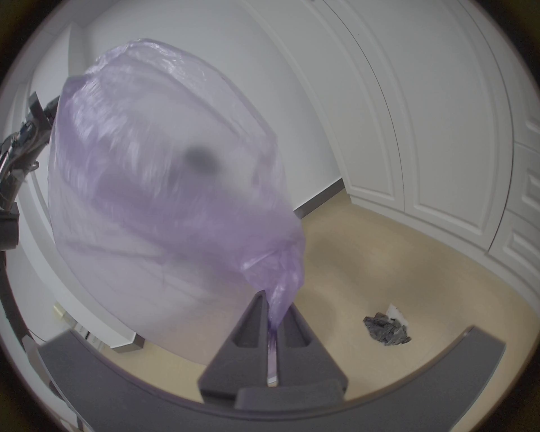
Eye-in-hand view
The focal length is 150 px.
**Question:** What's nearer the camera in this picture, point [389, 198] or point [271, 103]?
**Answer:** point [389, 198]

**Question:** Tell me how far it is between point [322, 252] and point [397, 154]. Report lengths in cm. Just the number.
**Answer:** 55.7

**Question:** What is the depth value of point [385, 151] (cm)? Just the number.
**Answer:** 44.1

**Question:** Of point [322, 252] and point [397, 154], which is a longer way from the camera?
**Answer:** point [322, 252]

